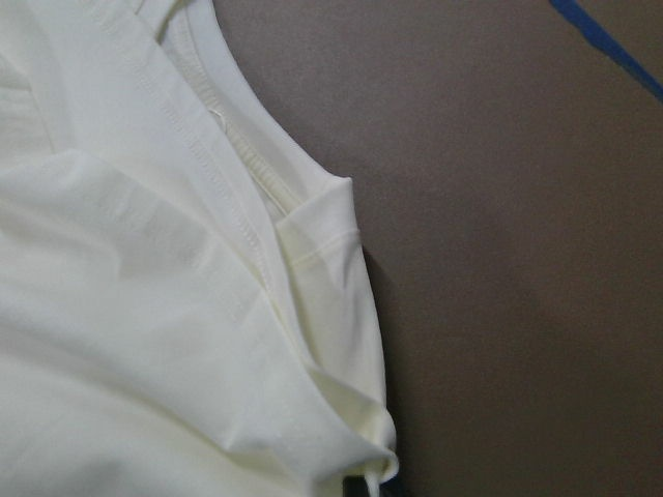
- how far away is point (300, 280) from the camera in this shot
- About 0.221 metres.
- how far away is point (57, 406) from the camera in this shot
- About 0.213 metres.
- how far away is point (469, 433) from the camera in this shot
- About 0.210 metres.
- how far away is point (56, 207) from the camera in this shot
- About 0.239 metres.
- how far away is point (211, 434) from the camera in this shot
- About 0.205 metres.
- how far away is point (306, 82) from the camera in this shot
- About 0.254 metres.
